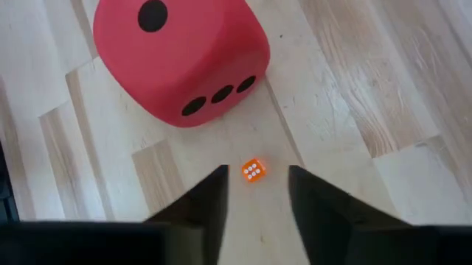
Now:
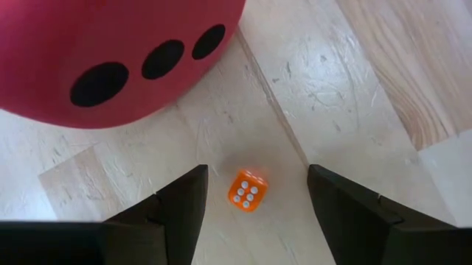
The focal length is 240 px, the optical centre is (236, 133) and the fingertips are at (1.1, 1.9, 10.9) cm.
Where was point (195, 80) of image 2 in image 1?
[236, 103]
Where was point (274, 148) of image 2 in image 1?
[280, 147]
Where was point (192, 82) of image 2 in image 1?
[234, 104]
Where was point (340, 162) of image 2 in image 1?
[321, 160]
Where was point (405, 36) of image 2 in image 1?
[367, 85]
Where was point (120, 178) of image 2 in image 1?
[182, 161]
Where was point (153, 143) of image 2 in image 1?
[205, 140]
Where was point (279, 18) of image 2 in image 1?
[290, 69]
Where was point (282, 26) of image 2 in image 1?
[291, 74]
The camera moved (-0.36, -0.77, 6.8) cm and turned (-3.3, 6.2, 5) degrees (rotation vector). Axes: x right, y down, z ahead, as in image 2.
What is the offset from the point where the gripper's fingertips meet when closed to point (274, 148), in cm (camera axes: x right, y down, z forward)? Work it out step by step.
Match in image 1: (280, 147)
Lens distortion: small
With the camera's turn undone = (280, 147) rotated by (3.3, -6.2, -5) degrees = (254, 130)
Disparity in x = 254 − 274 = -20 px
Pixels from centre = 254 − 236 = 18 px
Depth = (focal length × move right − pixels from centre × move ahead) ÷ disparity = (240 × (-0.36) − 18 × 6.8) ÷ (-20) = (-86.4 − 122.4) ÷ (-20) = -208.8 ÷ (-20) = 10.4 cm
Right of the camera = (x − centre x) × depth ÷ focal length = (274 − 236) × 10.4 ÷ 240 = 1.6 cm
Down from the camera = (y − centre y) × depth ÷ focal length = (148 − 133) × 10.4 ÷ 240 = 0.7 cm
From the fingertips = (right, down, depth) − fingertips = (1.6, 0.7, 10.4) − (1.1, 1.9, 10.9) = (0.5, -1.2, -0.5) cm
Is that point where the fingertips would close? maybe
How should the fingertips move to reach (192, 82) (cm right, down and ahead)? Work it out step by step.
Match in image 1: (234, 104)
Lens distortion: small, but the parallax is too slight for a reliable depth
Depth by eye ≈ 11.0 cm
Right of the camera = (x − centre x) × depth ÷ focal length = (192 − 236) × 11.0 ÷ 240 = -2.0 cm
Down from the camera = (y − centre y) × depth ÷ focal length = (82 − 133) × 11.0 ÷ 240 = -2.3 cm
From the fingertips = (right, down, depth) − fingertips = (-2.0, -2.3, 11.0) − (1.1, 1.9, 10.9) = (-3.1, -4.2, 0.1) cm
Is that point where the fingertips would close? no
